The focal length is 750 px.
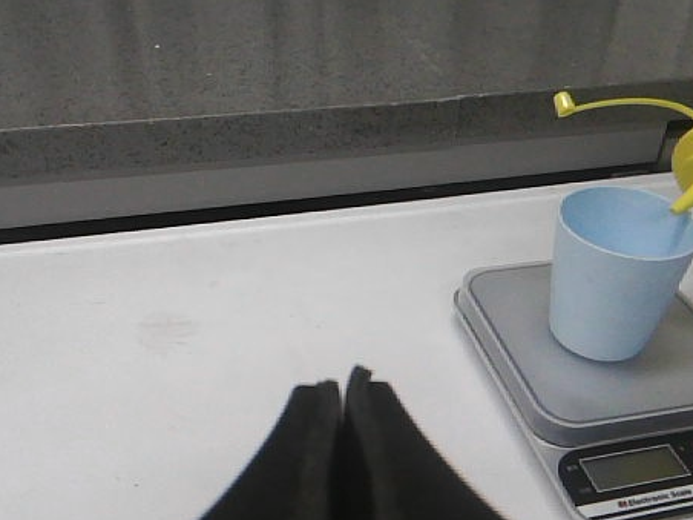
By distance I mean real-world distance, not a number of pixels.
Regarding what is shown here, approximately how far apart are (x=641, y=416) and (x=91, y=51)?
0.538 metres

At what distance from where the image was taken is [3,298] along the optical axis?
1.751ft

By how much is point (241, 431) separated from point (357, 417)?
34.7 cm

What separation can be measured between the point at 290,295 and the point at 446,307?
0.114 metres

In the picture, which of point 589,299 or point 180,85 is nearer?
point 589,299

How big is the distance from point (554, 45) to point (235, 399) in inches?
18.54

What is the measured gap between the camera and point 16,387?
463mm

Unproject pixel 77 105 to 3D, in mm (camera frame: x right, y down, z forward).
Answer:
(-206, -119, 577)

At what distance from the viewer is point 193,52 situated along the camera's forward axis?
0.677 m

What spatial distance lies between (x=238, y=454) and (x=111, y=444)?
0.073 metres

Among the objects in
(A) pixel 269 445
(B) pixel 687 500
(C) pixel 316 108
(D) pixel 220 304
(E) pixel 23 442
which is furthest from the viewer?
(C) pixel 316 108

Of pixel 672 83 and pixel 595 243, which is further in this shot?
pixel 672 83

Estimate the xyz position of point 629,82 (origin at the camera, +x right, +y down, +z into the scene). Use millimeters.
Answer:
(242, -152, 649)

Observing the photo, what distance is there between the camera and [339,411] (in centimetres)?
11.7

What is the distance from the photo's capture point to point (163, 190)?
0.608 m

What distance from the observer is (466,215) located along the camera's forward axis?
0.646 metres

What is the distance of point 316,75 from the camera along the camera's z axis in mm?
641

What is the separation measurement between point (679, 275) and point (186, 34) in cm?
50.4

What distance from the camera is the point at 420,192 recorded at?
67.3 centimetres

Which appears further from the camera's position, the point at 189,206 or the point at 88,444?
the point at 189,206

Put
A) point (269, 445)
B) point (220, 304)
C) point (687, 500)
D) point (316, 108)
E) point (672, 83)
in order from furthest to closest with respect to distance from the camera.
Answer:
point (672, 83) > point (316, 108) > point (220, 304) > point (687, 500) > point (269, 445)

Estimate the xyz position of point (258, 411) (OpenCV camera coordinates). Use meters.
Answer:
(-0.053, 0.091, 0.453)

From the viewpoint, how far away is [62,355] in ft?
1.603
